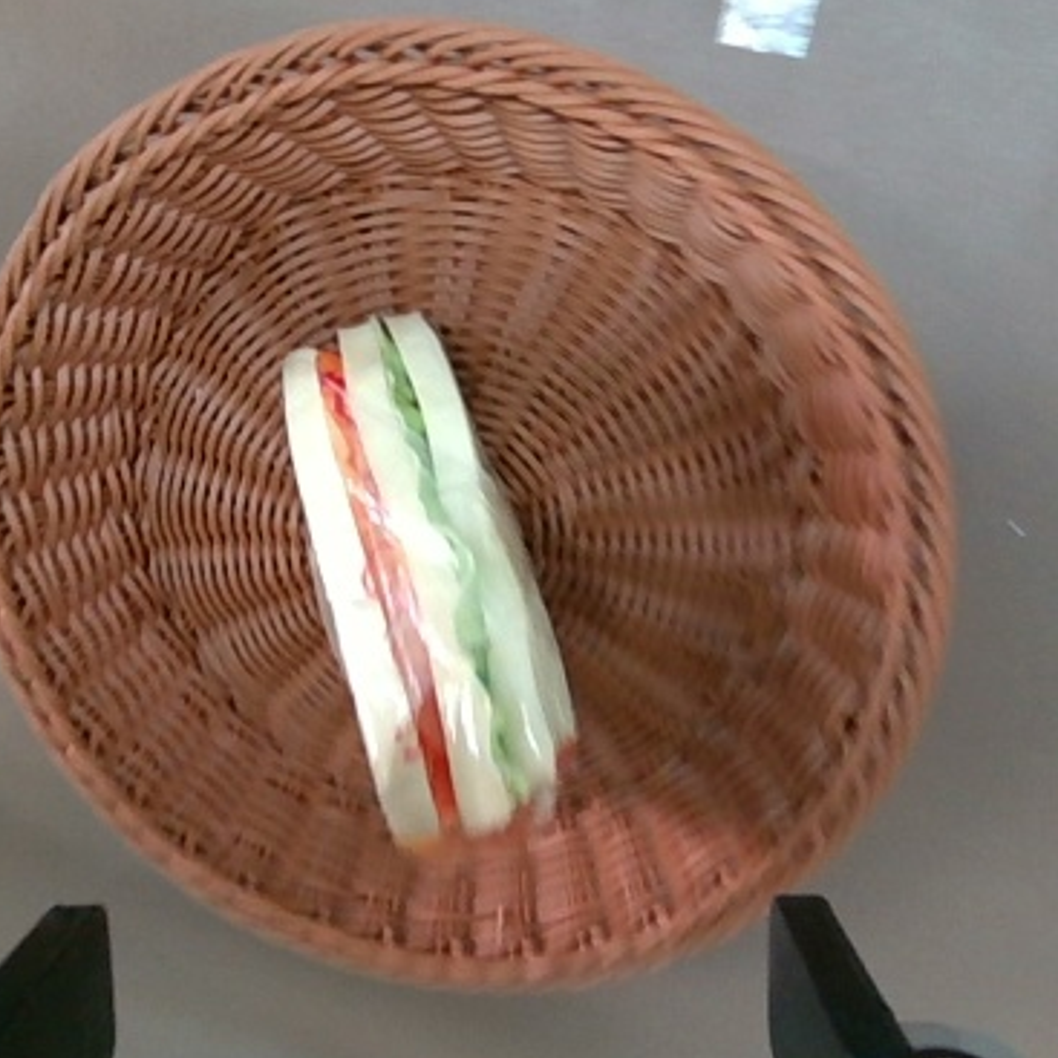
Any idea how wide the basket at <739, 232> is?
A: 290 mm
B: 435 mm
A
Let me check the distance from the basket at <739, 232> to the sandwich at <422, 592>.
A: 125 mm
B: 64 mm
A
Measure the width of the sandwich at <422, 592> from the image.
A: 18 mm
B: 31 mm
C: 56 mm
C
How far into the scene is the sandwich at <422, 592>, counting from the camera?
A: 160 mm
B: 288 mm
B
